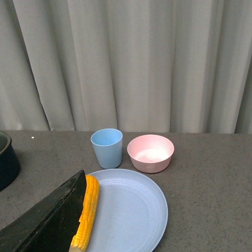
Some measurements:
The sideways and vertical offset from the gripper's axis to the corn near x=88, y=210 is 123 mm to the left and 251 mm down.
